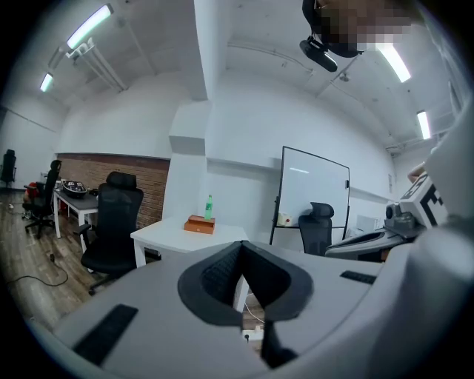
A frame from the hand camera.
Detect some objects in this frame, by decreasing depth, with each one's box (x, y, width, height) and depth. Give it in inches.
1. whiteboard: [278, 147, 72, 81]; 46.9 in
2. black office chair: [298, 202, 36, 54]; 40.4 in
3. green bottle: [204, 195, 9, 25]; 40.0 in
4. brown wooden box: [184, 215, 31, 19]; 37.4 in

